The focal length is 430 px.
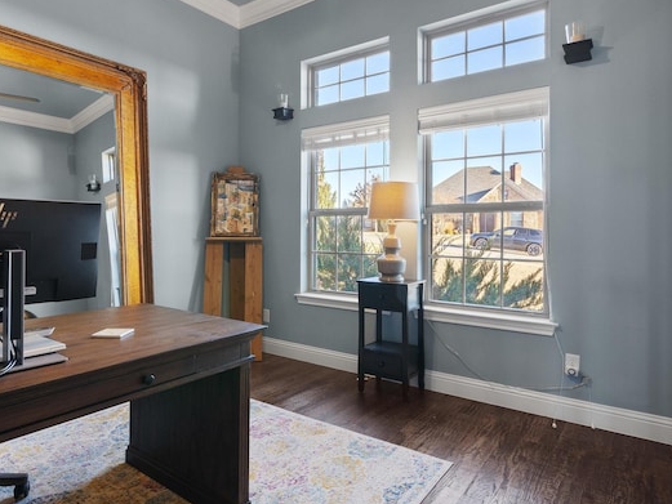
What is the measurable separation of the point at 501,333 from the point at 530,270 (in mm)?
467

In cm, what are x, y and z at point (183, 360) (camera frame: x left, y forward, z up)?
(53, 151, -38)

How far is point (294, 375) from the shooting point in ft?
11.6

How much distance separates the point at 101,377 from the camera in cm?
127

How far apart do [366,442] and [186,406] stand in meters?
1.04

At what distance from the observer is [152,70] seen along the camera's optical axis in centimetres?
354

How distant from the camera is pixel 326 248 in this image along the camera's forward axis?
3908 millimetres

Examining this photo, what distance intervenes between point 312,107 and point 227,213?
1.23m

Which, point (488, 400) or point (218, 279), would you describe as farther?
point (218, 279)

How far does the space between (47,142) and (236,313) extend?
6.99 feet

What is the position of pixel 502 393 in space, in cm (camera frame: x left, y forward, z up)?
(-110, 294, -94)

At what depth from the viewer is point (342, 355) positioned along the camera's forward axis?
3.69 meters

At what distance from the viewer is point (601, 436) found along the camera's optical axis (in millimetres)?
2532

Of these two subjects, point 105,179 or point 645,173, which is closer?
point 645,173

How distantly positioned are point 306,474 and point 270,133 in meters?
2.98

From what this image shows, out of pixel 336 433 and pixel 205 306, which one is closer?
pixel 336 433

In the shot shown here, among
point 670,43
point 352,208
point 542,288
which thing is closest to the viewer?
point 670,43

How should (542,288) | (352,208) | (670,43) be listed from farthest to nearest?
(352,208) → (542,288) → (670,43)

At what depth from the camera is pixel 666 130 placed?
7.89 ft

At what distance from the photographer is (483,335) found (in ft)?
9.91

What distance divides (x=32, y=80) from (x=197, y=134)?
133 cm

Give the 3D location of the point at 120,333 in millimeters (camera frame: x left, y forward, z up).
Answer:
(800, 1600, -300)

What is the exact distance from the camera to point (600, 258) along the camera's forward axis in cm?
262
